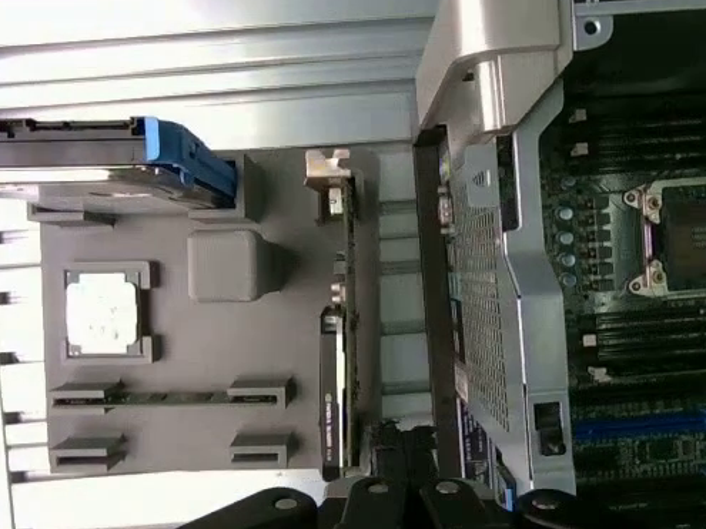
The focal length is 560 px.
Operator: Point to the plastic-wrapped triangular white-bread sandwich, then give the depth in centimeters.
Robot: This photo doesn't show any plastic-wrapped triangular white-bread sandwich.
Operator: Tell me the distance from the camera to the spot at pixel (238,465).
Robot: Approximately 35.2 cm.
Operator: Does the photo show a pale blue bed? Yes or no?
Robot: No
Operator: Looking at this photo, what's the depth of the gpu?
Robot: Estimated at 29.0 cm.
